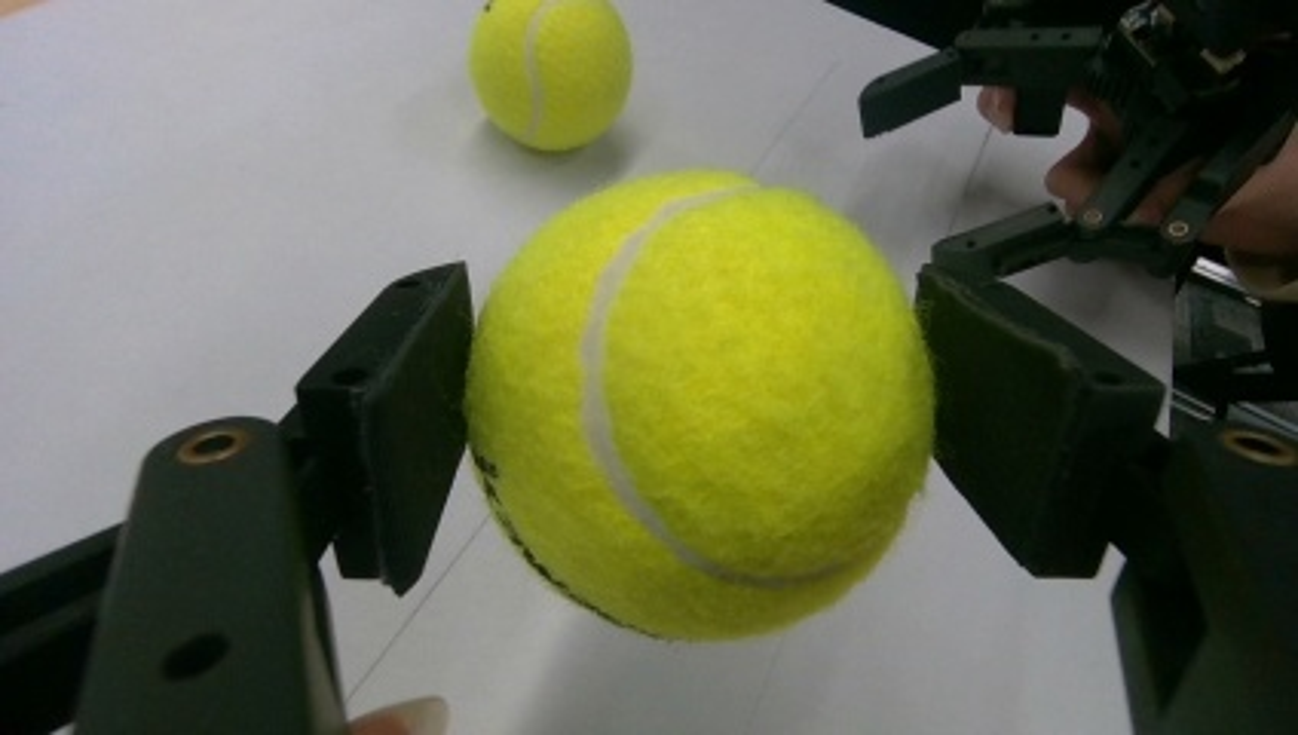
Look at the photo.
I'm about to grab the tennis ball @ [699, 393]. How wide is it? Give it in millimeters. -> 66 millimeters
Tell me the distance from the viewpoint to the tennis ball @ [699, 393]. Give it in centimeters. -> 7.9 centimeters
